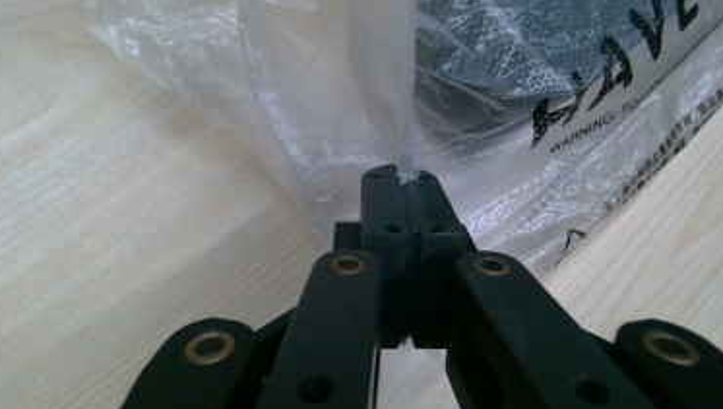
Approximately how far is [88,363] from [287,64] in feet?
0.314

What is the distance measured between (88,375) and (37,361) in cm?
1.2

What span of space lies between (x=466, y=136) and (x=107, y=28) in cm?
11.3

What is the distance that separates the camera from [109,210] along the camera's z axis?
0.115 meters

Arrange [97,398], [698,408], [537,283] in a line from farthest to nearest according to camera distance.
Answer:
[97,398] > [537,283] > [698,408]

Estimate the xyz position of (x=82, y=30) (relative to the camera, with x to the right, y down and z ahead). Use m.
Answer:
(-0.082, -0.051, 0.124)

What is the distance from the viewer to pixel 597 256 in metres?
0.147

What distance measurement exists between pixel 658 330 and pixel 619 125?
118mm

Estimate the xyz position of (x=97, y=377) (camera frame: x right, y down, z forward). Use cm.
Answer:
(-6.7, 4.4, 10.7)

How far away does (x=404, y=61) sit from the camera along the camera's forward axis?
11.8 cm

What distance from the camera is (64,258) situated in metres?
0.111

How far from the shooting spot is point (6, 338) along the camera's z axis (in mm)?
104

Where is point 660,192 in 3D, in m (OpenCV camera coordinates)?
(0.115, -0.005, 0.159)

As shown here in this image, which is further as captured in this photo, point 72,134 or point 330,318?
point 72,134

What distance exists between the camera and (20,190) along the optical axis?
0.112 meters

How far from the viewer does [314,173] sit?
0.379ft

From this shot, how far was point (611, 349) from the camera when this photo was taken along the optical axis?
0.061 metres

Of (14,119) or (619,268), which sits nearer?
(14,119)

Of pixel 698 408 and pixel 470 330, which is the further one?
pixel 470 330

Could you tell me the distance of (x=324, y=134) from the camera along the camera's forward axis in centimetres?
12.1

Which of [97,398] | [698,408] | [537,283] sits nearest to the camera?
[698,408]

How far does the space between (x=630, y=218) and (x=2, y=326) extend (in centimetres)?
19.6

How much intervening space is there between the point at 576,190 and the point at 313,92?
9.5 cm
